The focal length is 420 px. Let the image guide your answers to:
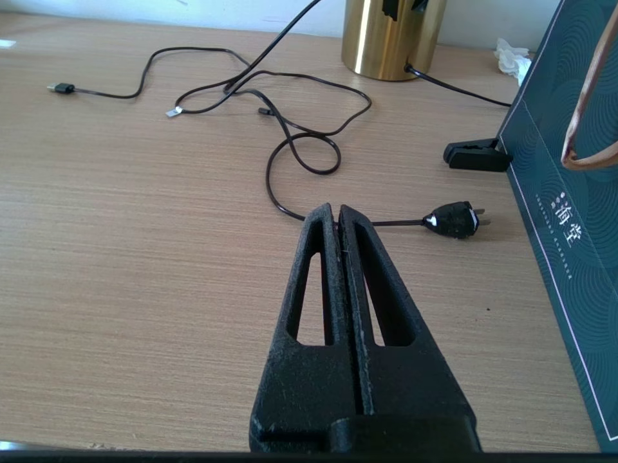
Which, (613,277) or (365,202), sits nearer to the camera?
(613,277)

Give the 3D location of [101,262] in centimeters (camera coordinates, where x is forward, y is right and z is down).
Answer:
(32.6, -16.6, 2.5)

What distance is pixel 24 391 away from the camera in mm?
259

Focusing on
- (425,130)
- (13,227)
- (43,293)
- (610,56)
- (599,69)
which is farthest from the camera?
(425,130)

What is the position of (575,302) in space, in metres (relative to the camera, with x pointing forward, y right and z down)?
(0.293, 0.187, 0.050)

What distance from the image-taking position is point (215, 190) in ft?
1.257

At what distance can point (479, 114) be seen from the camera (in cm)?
48.0

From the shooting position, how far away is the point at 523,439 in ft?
0.836

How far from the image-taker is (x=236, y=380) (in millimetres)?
269

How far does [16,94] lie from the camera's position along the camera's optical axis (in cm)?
47.2

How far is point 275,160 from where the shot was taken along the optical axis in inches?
16.31

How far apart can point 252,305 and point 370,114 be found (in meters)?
0.274

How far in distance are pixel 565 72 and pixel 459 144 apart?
10.6 cm

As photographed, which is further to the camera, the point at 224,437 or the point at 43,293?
the point at 43,293

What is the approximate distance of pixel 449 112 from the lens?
18.88 inches

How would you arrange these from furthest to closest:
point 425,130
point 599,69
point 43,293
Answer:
point 425,130
point 43,293
point 599,69

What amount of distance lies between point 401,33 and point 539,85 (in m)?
0.184

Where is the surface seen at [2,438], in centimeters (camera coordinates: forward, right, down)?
(24.1, -18.3, 12.4)

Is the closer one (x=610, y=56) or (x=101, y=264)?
(x=610, y=56)

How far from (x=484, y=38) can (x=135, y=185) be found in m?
0.524

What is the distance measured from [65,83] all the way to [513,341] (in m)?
0.530

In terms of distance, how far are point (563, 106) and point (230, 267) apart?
0.946 ft

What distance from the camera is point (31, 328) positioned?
0.941 feet
